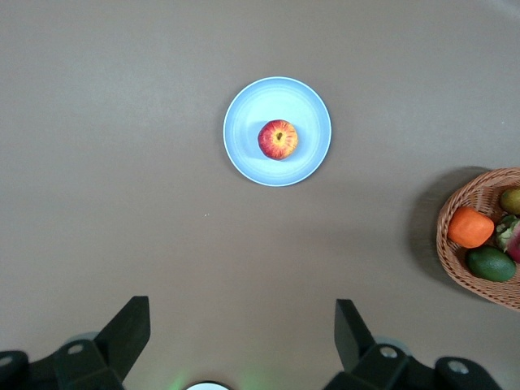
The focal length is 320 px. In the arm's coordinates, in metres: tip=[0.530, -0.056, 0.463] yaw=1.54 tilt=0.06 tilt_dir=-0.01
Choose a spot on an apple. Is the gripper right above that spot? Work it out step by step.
Apple: pixel (277, 136)
Where the gripper would land: (257, 194)
Error right in the picture ≈ 0.038 m
Error up in the picture ≈ 0.111 m
Picture right, in the arm's axes = (cos(yaw), sin(yaw)) = (cos(1.54), sin(1.54)) = (0.031, 1.000)
Picture up, in the arm's axes = (-sin(yaw), cos(yaw)) = (-1.000, 0.031)
Move = error right · picture right + error up · picture up = 0.038 · (0.031, 1.000) + 0.111 · (-1.000, 0.031) = (-0.110, 0.041) m
New position = tip + move = (0.530, -0.056) + (-0.110, 0.041) = (0.420, -0.015) m
Length of the move = √((-0.110)² + 0.041²) = 0.117 m
Lined up (within 0.02 m)? 0.117 ≥ 0.02, so no
